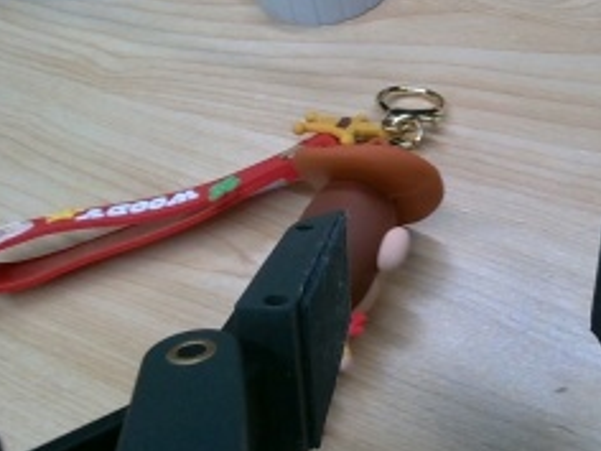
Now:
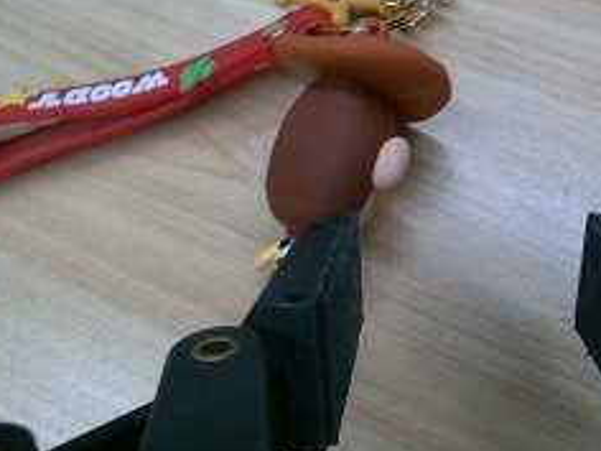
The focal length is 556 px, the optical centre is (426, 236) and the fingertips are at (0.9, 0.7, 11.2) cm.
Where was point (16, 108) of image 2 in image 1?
[65, 221]
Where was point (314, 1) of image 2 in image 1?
[325, 129]
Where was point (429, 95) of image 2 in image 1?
[425, 192]
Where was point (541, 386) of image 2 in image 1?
out of view
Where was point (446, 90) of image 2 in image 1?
[440, 188]
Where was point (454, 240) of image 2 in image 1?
[455, 324]
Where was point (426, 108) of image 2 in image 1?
[424, 203]
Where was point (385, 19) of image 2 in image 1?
[386, 139]
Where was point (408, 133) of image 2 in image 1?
[408, 229]
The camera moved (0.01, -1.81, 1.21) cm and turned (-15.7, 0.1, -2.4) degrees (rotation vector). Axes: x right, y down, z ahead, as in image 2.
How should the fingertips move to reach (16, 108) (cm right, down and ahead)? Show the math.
Match in image 1: (65, 221)
Lens distortion: small
Corrected for the turn = (65, 221) rotated by (15.7, -0.1, 2.4) degrees = (50, 47)
Disparity in y = 47 - 108 = -61 px
Pixels from centre = 47 - 236 = -189 px
Depth = (focal length * move down - pixels from centre * move ahead) / disparity = (556 * (-1.81) - (-189) * 1.21) / (-61) = (-1006.36 - (-228.69)) / (-61) = -777.67 / (-61) = 12.7 cm
Right of the camera ~ -9.5 cm
Down from the camera ~ -3.0 cm
From the fingertips = (right, down, depth) - fingertips = (-9.5, -3.0, 12.7) - (0.9, 0.7, 11.2) = (-10.4, -3.7, 1.5) cm
Would closing now pinch that exact spot? no
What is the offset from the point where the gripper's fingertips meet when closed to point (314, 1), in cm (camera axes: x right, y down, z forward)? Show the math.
Match in image 1: (325, 129)
Lens distortion: small
Corrected for the turn = (325, 129) rotated by (15.7, -0.1, 2.4) degrees = (322, -47)
Disparity in y = -47 - 1 = -48 px
Pixels from centre = -47 - 236 = -283 px
Depth = (focal length * move down - pixels from centre * move ahead) / disparity = (556 * (-1.81) - (-283) * 1.21) / (-48) = (-1006.36 - (-342.43)) / (-48) = -663.93 / (-48) = 13.8 cm
Right of the camera = (x - centre x) * depth / focal length = (314 - 426) * 13.8 / 556 = -2.8 cm
Down from the camera = (y - centre y) * depth / focal length = (1 - 236) * 13.8 / 556 = -5.8 cm
From the fingertips = (right, down, depth) - fingertips = (-2.8, -5.8, 13.8) - (0.9, 0.7, 11.2) = (-3.7, -6.5, 2.6) cm
Would closing now pinch that exact spot? no
